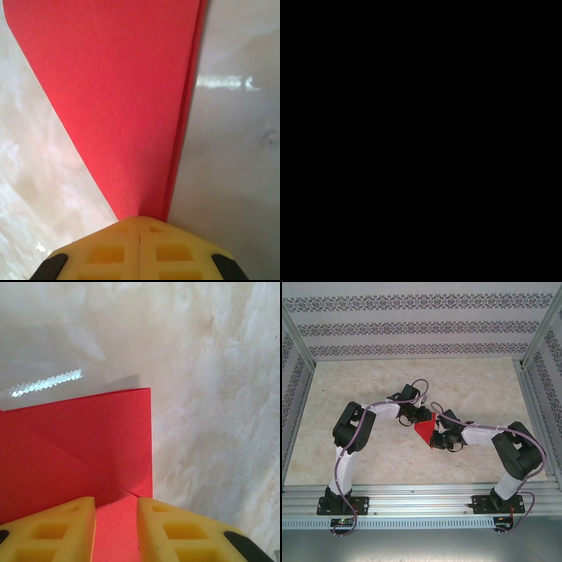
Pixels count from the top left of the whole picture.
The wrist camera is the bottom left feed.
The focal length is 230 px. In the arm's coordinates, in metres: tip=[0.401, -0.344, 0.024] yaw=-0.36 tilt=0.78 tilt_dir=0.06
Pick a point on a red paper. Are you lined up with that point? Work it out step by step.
Red paper: at (47, 451)
Spot straight below the gripper: (108, 503)
Offset right in the image ~ -0.025 m
Offset up in the image ~ 0.028 m
Image right, in the arm's axes = (cos(yaw), sin(yaw)) = (cos(-0.36), sin(-0.36)) = (0.936, -0.352)
Image up, in the arm's axes = (-sin(yaw), cos(yaw)) = (0.352, 0.936)
Move = offset right * image right + offset up * image up = -0.025 * (0.936, -0.352) + 0.028 * (0.352, 0.936) = (-0.014, 0.035) m
Target = tip + move = (0.401, -0.344) + (-0.014, 0.035) = (0.387, -0.309) m
Distance to move = sqrt((-0.014)**2 + 0.035**2) = 0.038 m
Lined up (within 0.02 m)? 0.038 >= 0.02, so no
